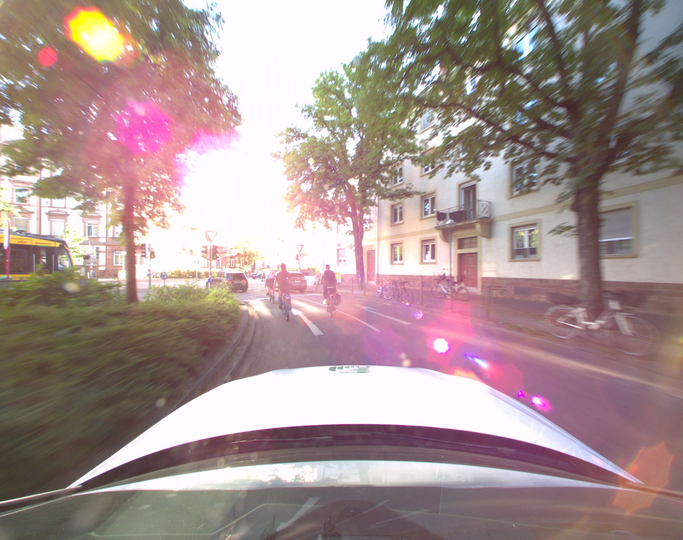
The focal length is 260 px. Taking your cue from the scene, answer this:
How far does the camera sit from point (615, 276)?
28.4 feet

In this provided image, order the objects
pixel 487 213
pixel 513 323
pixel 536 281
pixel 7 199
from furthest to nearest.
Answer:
pixel 7 199 > pixel 487 213 > pixel 536 281 > pixel 513 323

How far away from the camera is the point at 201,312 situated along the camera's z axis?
4.45 m

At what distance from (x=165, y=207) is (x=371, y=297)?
9968mm

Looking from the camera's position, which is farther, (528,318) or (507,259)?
(507,259)

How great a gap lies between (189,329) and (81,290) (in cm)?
473

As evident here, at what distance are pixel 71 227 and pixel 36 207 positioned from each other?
4.05 meters

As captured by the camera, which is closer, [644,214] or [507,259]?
[644,214]

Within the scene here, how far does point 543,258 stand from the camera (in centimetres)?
1095

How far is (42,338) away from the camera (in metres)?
2.78

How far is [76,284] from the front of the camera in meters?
6.34

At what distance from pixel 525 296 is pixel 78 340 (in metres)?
14.3

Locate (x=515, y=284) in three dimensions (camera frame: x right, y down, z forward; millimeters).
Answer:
(7967, 721, 12028)

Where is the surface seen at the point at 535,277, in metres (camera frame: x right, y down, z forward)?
(8.32, 0.40, 11.21)

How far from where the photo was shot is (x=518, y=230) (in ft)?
39.5

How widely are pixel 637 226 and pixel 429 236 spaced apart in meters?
9.77

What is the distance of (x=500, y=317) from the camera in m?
7.77

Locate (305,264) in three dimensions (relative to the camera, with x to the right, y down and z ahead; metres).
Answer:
(-10.66, -1.03, 65.96)

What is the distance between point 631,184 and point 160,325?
43.0 feet

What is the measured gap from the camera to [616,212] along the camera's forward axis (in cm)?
874

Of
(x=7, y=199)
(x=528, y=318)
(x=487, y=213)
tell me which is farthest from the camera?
(x=7, y=199)

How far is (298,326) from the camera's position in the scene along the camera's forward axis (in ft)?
22.9

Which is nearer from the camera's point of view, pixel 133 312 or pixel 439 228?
pixel 133 312
